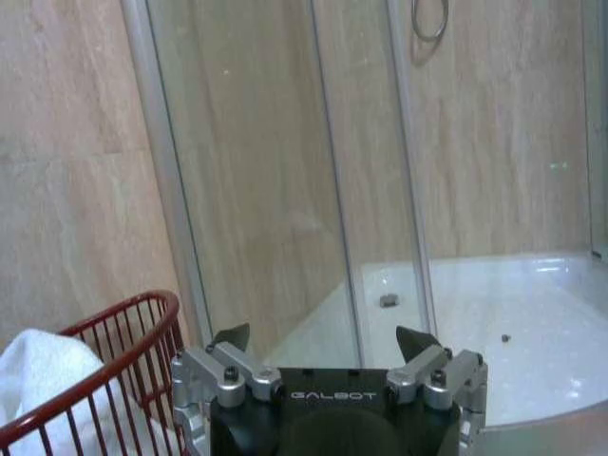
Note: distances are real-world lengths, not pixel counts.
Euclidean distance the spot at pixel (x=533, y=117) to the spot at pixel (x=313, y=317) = 73.3 centimeters
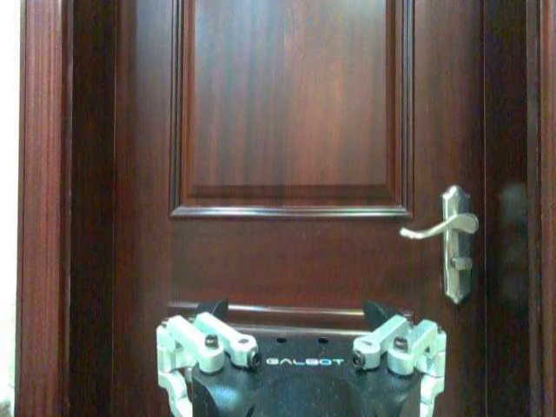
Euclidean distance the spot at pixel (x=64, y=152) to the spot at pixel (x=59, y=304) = 18.4 centimeters
